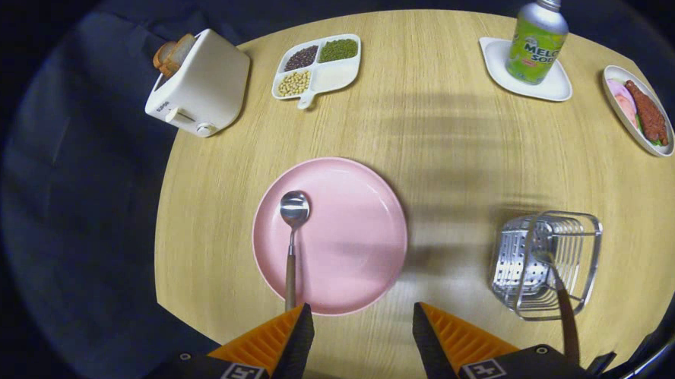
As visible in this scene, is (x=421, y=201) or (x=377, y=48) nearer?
(x=421, y=201)

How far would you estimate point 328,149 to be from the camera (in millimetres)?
340

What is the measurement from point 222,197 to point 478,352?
428 mm

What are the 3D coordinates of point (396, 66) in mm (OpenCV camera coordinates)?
(85, -221, 335)

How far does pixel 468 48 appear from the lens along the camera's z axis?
0.971 feet

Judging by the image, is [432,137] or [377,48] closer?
[432,137]

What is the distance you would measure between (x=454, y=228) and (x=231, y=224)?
332mm

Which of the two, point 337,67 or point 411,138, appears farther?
point 337,67

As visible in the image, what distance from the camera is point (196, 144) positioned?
1.552 ft

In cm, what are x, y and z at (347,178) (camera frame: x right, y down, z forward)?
(1.1, -1.5, 30.7)

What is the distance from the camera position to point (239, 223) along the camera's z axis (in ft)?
1.233

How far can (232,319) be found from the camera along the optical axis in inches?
13.81

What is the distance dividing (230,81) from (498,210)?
480 millimetres

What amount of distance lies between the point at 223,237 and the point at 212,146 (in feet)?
0.674

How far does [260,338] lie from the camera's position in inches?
3.72

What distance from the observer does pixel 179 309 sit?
0.423m

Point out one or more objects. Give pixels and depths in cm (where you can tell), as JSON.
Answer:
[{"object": "table", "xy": [446, 123], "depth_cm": 28.5}, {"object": "spoon", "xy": [291, 244], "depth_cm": 30.4}, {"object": "wire holder", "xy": [549, 260]}, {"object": "toaster", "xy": [199, 85], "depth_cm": 31.5}, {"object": "bottle", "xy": [537, 39]}, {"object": "fork", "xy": [564, 305]}]

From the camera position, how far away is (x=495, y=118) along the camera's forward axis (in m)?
0.260
